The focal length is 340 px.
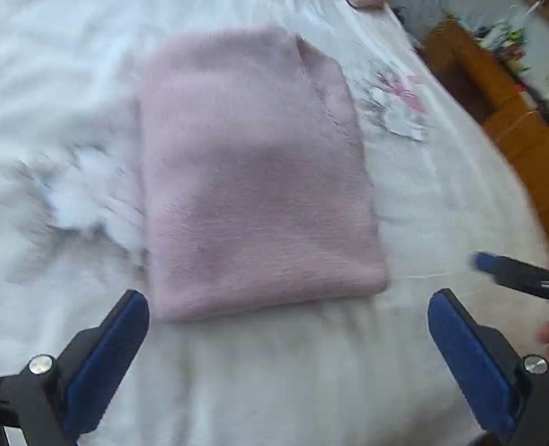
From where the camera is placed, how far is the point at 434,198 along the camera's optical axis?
1.555ft

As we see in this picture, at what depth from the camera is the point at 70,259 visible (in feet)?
0.635

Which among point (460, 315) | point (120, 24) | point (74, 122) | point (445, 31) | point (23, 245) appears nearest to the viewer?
point (460, 315)

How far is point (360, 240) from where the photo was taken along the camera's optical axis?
0.293m

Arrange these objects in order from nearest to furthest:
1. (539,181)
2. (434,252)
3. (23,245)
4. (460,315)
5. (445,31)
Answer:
(460,315), (23,245), (434,252), (539,181), (445,31)

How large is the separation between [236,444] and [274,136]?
0.755 feet

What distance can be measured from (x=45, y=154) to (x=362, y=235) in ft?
0.892

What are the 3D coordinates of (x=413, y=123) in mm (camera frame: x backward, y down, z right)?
(-585, -184, 261)

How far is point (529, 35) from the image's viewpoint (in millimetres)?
1903

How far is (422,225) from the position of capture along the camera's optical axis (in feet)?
1.366

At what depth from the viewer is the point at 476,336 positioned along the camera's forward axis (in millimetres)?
83

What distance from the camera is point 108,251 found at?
8.29 inches

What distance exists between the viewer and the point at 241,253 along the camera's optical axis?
0.751 ft

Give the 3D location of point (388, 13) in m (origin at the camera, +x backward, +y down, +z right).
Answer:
(-1.244, -0.919, 0.501)

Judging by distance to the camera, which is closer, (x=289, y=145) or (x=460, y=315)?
(x=460, y=315)

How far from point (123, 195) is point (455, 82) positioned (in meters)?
2.511

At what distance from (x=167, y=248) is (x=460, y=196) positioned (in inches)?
20.23

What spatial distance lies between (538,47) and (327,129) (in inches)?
113.77

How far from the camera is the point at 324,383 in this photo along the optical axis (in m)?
0.243

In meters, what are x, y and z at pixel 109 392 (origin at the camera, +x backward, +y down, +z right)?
(-0.082, 0.050, -0.048)

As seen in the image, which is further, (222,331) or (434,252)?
(434,252)

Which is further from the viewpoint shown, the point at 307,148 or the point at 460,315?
the point at 307,148

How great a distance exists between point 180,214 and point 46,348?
0.402 ft
